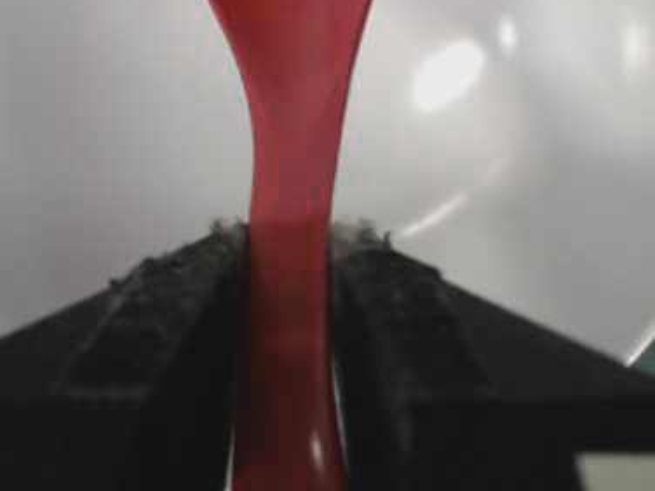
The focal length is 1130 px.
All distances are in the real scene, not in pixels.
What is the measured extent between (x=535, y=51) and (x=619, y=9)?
0.02 meters

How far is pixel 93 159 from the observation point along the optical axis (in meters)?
0.23

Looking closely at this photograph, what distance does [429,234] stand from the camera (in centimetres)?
23.0

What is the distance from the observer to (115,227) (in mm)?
228

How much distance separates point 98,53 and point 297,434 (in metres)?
0.11

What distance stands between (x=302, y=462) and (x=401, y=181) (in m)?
0.10

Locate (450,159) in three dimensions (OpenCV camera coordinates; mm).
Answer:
(25, -18, 233)

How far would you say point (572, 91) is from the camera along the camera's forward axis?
215mm

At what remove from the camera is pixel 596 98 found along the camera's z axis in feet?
0.69

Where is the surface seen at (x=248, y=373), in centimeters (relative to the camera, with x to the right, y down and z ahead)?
(-1.1, 1.7, 15.4)

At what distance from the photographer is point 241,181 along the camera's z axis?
0.24 m

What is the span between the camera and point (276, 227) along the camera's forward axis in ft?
0.52

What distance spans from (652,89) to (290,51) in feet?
0.23

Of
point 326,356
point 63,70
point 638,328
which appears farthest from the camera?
point 63,70

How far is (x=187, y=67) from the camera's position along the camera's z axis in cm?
23.7

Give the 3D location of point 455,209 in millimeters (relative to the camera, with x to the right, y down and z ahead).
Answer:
(26, -7, 229)

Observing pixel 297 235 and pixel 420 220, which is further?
pixel 420 220

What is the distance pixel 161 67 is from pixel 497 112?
0.07 m

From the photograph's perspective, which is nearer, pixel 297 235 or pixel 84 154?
pixel 297 235

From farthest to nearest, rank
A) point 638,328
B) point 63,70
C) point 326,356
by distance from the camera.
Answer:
point 63,70 → point 638,328 → point 326,356

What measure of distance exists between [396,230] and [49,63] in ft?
0.26

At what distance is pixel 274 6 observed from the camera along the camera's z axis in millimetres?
164
